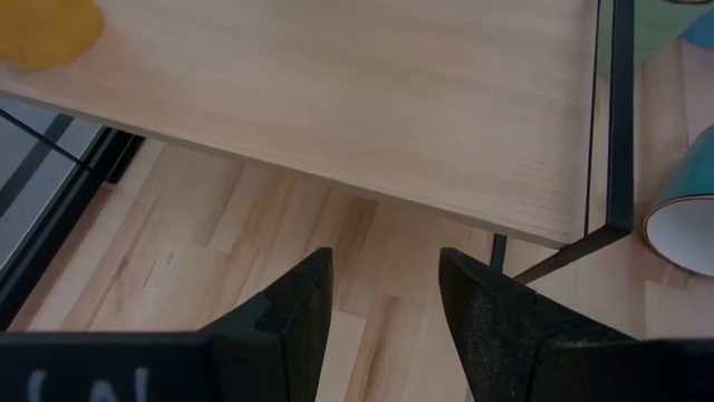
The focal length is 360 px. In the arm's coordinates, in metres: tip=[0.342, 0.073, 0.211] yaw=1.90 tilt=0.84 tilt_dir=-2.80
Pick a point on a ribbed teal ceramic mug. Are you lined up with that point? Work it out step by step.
Ribbed teal ceramic mug: pixel (681, 218)
Where the gripper would land, going straight down: (376, 349)
Gap right in the picture: about 0.259 m
Gap up in the picture: about 0.097 m
Picture right, in the arm's axes = (cos(yaw), sin(yaw)) = (cos(1.90), sin(1.90)) = (-0.323, 0.946)
Picture up, in the arm's axes = (-sin(yaw), cos(yaw)) = (-0.946, -0.323)
Move = gap right * picture right + gap up * picture up = 0.259 * (-0.323, 0.946) + 0.097 * (-0.946, -0.323) = (-0.175, 0.214) m
Target = tip + move = (0.342, 0.073) + (-0.175, 0.214) = (0.167, 0.287) m
Length of the move = sqrt((-0.175)^2 + 0.214^2) = 0.276 m
Lined up (within 0.02 m)? 0.276 >= 0.02, so no
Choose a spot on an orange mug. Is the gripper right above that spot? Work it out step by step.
Orange mug: pixel (50, 28)
Where the gripper would land, going straight down: (376, 349)
Gap right in the picture: about -0.200 m
Gap up in the picture: about 0.163 m
Picture right, in the arm's axes = (cos(yaw), sin(yaw)) = (cos(1.90), sin(1.90)) = (-0.323, 0.946)
Picture up, in the arm's axes = (-sin(yaw), cos(yaw)) = (-0.946, -0.323)
Move = gap right * picture right + gap up * picture up = -0.200 * (-0.323, 0.946) + 0.163 * (-0.946, -0.323) = (-0.090, -0.242) m
Target = tip + move = (0.342, 0.073) + (-0.090, -0.242) = (0.252, -0.169) m
Length of the move = sqrt((-0.090)^2 + (-0.242)^2) = 0.258 m
Lined up (within 0.02 m)? 0.258 >= 0.02, so no
